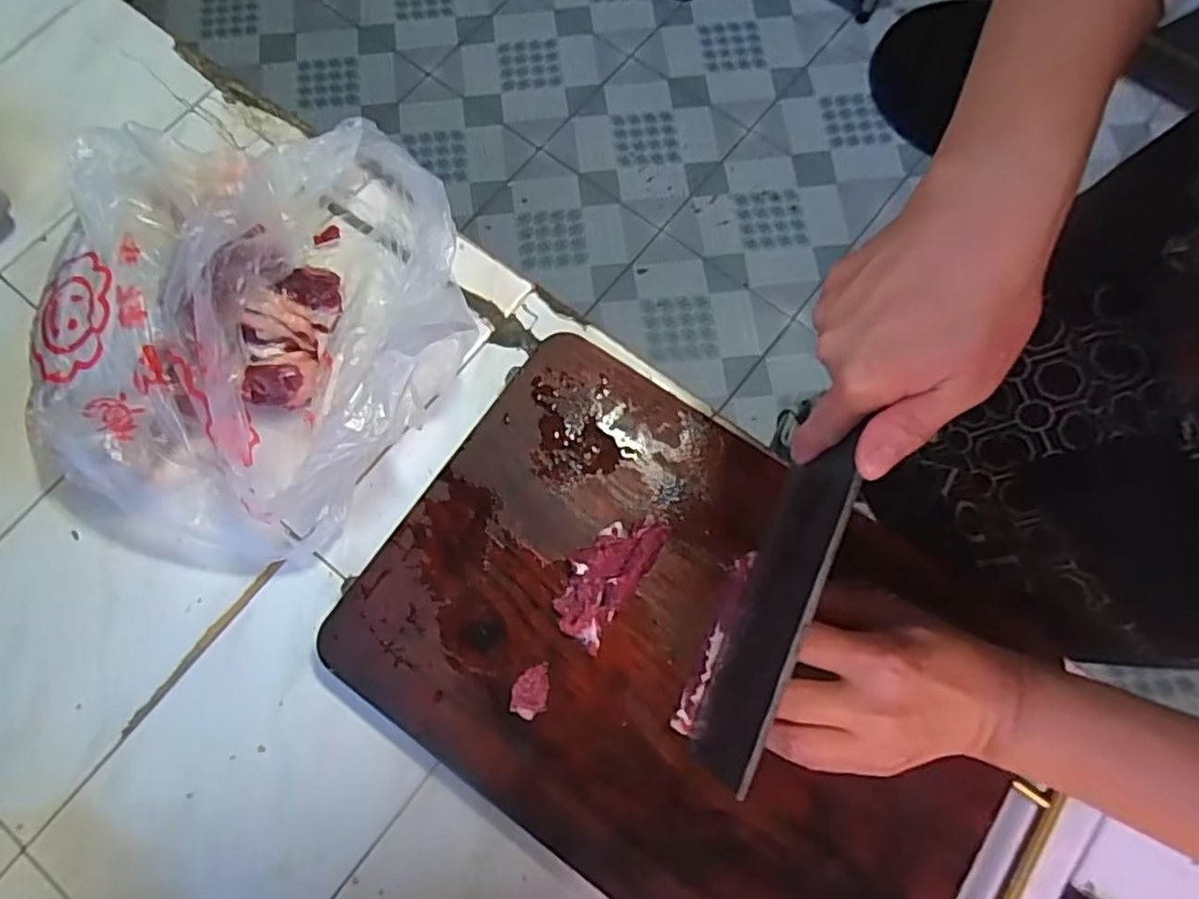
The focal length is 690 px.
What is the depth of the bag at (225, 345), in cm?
42.9
